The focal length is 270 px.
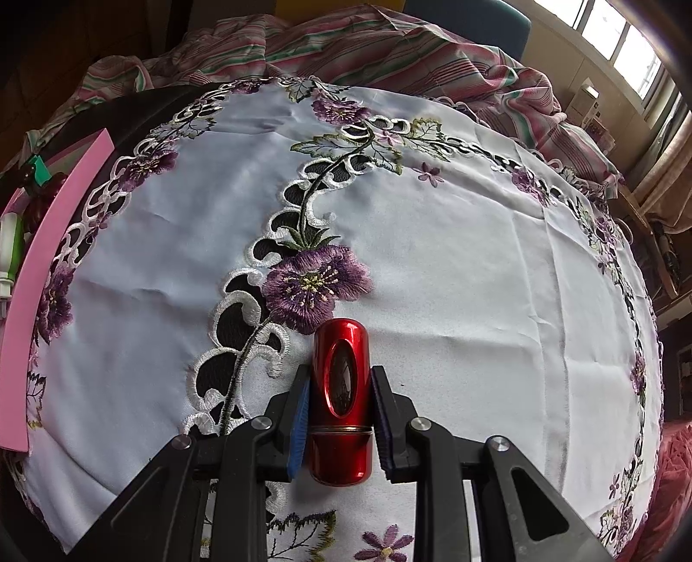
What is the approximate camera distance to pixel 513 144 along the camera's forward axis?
263 mm

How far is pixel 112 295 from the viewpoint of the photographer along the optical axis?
11.8cm

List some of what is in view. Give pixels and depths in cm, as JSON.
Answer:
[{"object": "embroidered cloth", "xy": [454, 260], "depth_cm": 16.8}, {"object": "red metallic cylinder", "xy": [342, 389], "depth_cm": 10.4}]

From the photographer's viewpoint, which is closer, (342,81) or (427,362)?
(427,362)

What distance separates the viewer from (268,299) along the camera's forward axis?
13.6 centimetres

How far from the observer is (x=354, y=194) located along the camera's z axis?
0.586ft

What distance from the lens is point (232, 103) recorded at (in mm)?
219

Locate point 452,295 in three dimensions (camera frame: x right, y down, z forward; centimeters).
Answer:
(7.0, -0.4, 15.6)

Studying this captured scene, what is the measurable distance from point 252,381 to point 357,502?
7.7cm

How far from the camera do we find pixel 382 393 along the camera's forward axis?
97mm

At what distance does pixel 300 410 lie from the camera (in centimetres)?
8.8

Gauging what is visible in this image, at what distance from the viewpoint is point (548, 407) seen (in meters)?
0.130

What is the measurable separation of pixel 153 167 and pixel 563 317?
37.0 cm

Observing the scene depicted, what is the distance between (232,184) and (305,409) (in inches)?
6.19

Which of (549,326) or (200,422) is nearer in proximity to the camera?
(200,422)

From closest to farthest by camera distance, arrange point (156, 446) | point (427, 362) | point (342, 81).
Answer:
point (156, 446), point (427, 362), point (342, 81)

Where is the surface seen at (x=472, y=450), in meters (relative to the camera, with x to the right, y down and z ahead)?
(0.042, 0.047, 0.067)

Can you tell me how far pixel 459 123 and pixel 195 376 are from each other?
376 millimetres
